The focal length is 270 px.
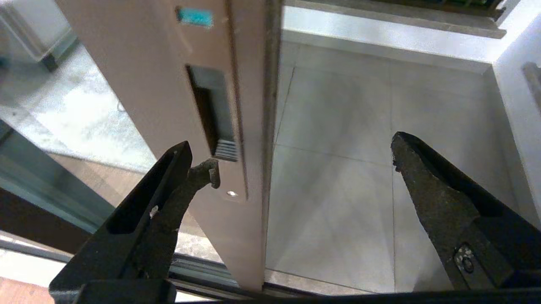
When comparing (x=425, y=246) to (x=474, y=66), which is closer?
(x=425, y=246)

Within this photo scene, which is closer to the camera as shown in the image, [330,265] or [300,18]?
[330,265]

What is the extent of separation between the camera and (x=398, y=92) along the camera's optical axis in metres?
1.46

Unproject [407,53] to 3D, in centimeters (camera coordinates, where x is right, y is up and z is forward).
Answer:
(80.4, 59.5, 159.0)

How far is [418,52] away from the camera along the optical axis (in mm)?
1631

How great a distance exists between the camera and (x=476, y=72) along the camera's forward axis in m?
1.51

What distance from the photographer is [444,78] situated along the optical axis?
1.51 m

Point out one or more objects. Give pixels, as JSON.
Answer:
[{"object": "black recessed handle", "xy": [213, 114]}]

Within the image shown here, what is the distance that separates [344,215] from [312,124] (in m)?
0.46

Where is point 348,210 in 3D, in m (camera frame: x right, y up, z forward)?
(0.333, -0.242, 1.171)

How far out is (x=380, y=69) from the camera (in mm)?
1530

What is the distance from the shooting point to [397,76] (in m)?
1.51

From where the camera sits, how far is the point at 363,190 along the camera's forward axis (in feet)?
3.97

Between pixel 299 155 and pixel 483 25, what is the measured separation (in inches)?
50.70

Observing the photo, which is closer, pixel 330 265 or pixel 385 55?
pixel 330 265

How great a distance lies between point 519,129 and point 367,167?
2.572ft

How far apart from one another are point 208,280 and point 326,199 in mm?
573

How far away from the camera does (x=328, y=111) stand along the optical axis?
54.89 inches
